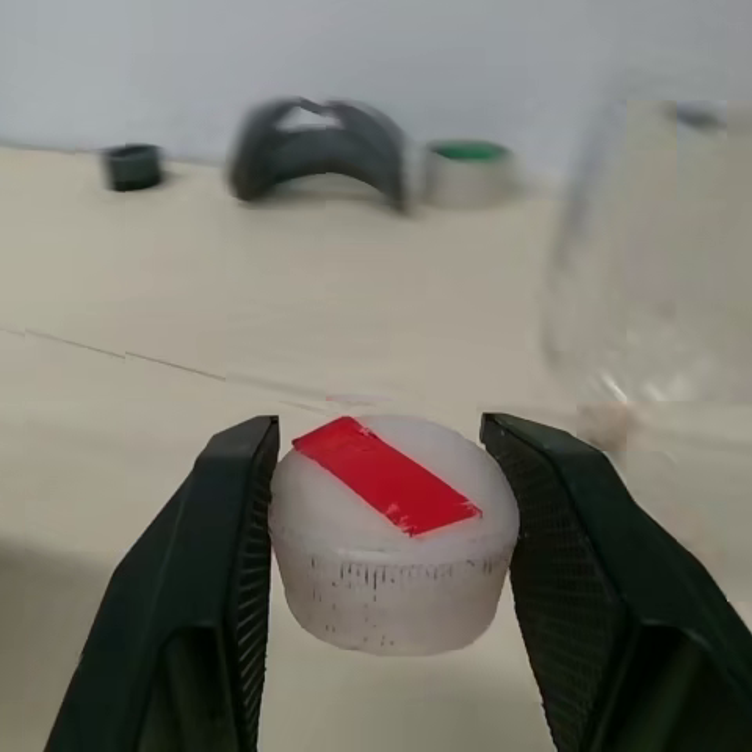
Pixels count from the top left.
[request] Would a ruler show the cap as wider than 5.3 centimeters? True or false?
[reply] false
